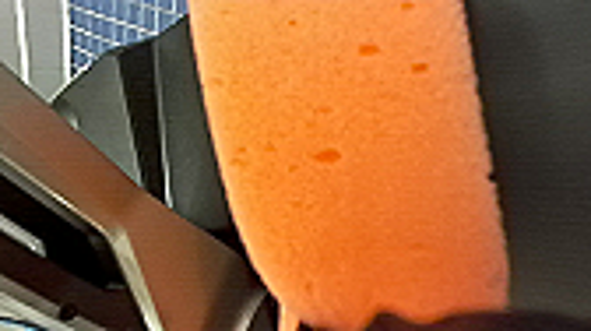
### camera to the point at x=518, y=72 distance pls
Approximately 15 centimeters

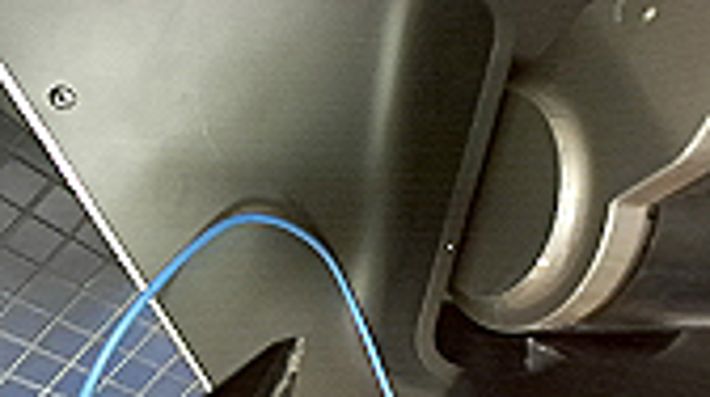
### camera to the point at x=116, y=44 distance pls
Approximately 16 centimeters

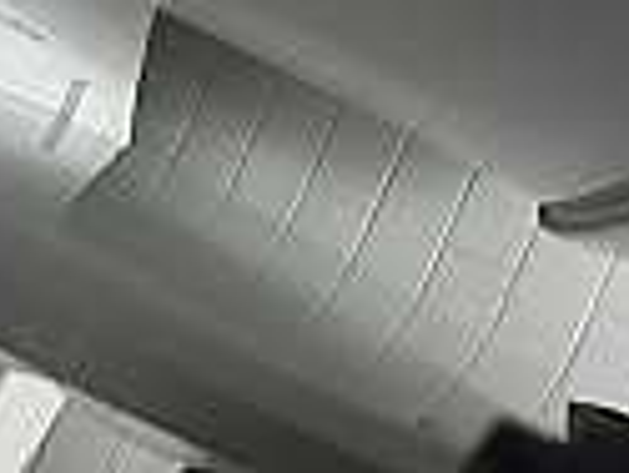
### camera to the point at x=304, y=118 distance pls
Approximately 50 centimeters

